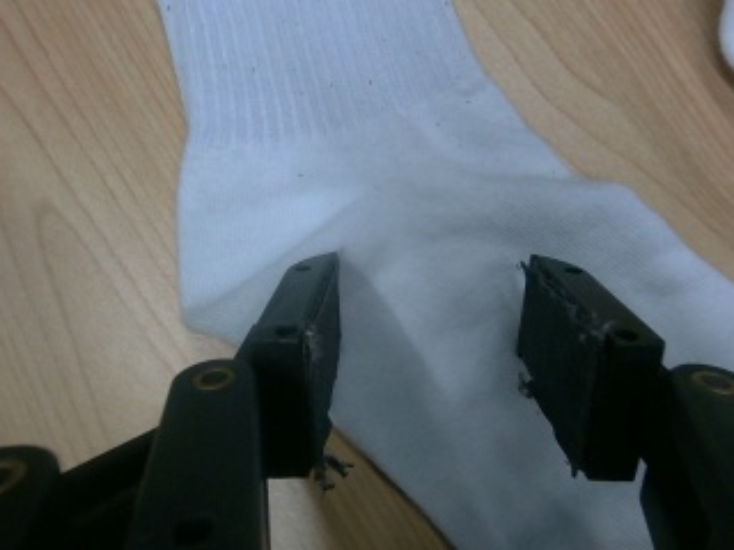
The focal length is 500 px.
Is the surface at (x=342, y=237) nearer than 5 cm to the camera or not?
No

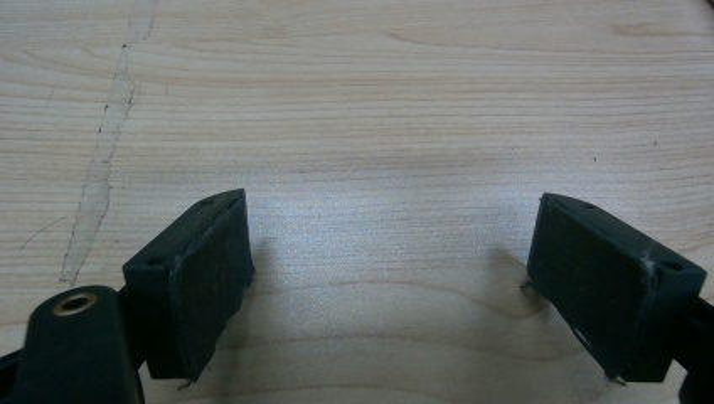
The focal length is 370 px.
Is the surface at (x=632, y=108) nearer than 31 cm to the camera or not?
Yes

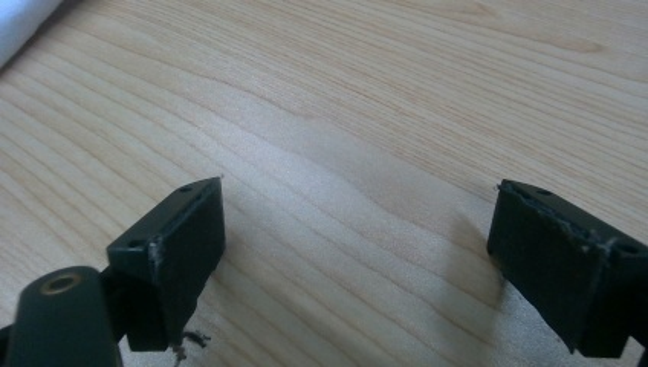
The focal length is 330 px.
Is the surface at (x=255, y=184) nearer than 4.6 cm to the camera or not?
No

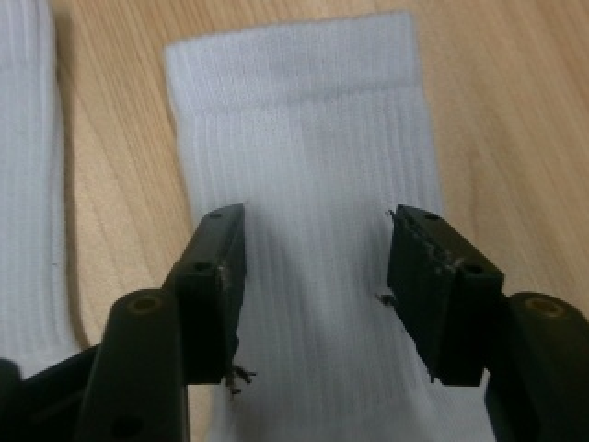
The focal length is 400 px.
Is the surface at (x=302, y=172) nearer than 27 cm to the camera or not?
Yes

